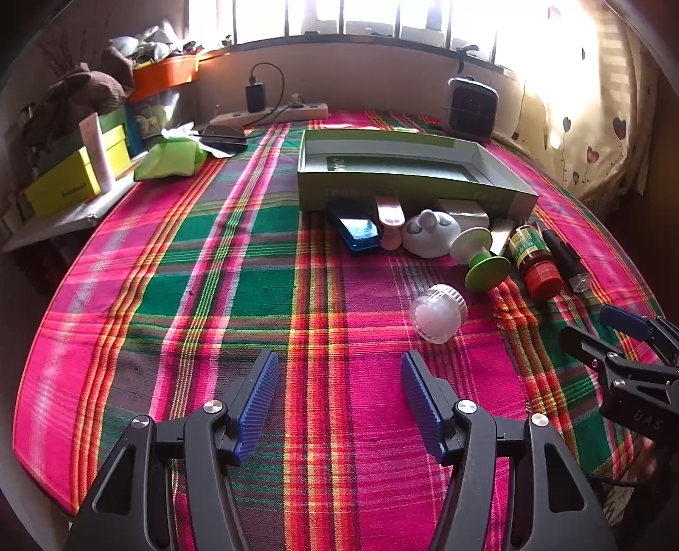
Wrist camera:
Looking through the camera, the surface at x=484, y=331 is about 13.5 cm away.
Looking through the camera, the surface at x=379, y=296 is about 15.2 cm away.
The camera's distance to the surface at x=404, y=243 comes out to 17.8 cm.
From the camera's viewpoint, the closer of the surface at x=388, y=108 and the surface at x=441, y=269 is the surface at x=441, y=269.
Along the camera's viewing axis, the surface at x=342, y=250 is 17.9 cm out.
